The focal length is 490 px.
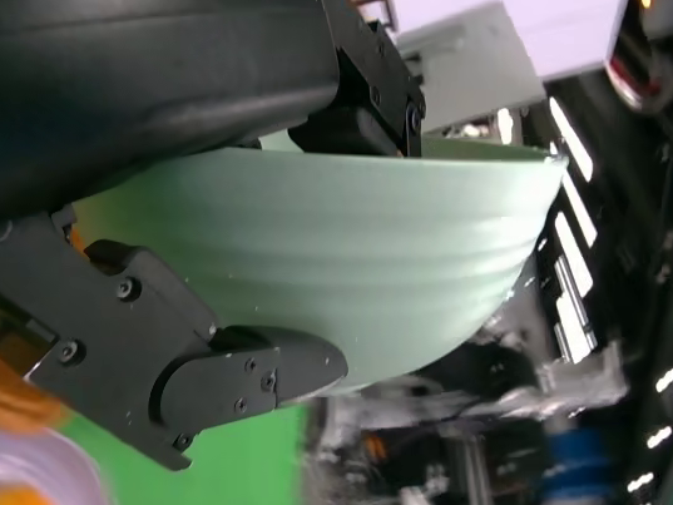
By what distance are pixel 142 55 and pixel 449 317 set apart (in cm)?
12.4

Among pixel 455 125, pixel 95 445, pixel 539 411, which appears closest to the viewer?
pixel 95 445

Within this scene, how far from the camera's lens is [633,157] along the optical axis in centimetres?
460.1

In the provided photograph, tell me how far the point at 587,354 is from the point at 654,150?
228.4cm

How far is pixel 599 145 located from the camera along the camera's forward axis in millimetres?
5117

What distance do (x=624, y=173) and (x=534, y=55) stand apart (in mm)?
3344

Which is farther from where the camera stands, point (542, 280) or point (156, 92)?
point (542, 280)

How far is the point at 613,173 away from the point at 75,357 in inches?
228.65

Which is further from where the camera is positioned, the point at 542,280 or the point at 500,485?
the point at 542,280

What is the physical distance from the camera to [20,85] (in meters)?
0.067

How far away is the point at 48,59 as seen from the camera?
69 millimetres

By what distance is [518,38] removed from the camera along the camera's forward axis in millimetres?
1266

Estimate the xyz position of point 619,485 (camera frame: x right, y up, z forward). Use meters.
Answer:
(2.974, -2.446, 5.094)

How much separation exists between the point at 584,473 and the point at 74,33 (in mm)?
6303

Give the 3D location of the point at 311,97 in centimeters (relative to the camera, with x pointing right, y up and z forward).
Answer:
(-0.5, 3.3, 10.3)

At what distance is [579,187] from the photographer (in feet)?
17.968

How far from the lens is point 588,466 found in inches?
206.16

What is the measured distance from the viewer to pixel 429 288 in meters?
0.158

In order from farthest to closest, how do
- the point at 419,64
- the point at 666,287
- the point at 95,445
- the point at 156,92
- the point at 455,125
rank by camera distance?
the point at 666,287, the point at 419,64, the point at 455,125, the point at 95,445, the point at 156,92

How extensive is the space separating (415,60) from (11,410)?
133.6 centimetres

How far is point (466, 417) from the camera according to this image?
2.480 metres

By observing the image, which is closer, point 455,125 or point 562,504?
point 455,125

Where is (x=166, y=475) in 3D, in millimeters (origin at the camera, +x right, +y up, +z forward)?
(-163, -213, 477)
